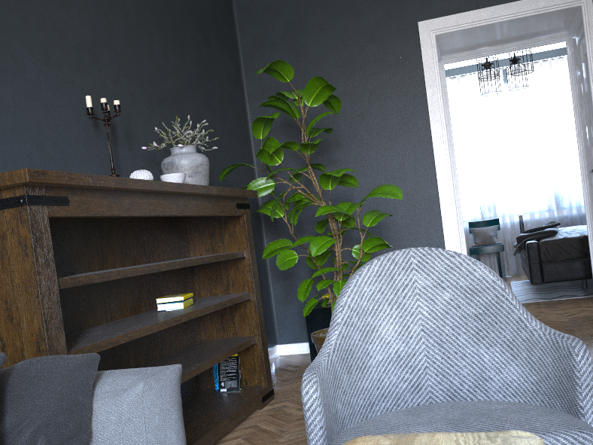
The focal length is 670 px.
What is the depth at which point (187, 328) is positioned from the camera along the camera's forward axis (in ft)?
11.9

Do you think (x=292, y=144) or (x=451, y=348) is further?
(x=292, y=144)

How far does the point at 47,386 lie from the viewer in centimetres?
149

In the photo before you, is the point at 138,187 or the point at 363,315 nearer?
the point at 363,315

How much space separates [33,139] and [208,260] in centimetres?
94

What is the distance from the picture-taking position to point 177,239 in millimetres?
3678

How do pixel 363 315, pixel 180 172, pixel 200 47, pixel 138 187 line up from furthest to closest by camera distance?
pixel 200 47, pixel 180 172, pixel 138 187, pixel 363 315

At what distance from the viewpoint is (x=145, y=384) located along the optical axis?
1.58 m

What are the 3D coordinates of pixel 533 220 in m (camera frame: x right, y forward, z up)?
(3.15, 8.85, 0.02)

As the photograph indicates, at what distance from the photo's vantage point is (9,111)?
259 cm

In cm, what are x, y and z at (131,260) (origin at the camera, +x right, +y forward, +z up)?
(-79, 318, -18)

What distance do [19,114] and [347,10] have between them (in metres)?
2.94

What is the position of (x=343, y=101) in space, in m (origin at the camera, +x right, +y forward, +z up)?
(0.35, 4.96, 0.89)

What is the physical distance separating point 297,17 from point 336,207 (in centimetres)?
193

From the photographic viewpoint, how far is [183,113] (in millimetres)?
4083

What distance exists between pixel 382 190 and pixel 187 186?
3.87ft

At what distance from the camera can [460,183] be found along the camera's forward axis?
914 centimetres

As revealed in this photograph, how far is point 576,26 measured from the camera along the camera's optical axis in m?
5.06

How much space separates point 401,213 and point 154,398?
347 cm

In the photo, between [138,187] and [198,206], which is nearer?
[138,187]

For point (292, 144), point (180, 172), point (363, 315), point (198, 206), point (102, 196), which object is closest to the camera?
point (363, 315)

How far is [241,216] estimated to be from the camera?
3.64 meters

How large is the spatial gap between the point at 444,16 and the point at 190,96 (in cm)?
188
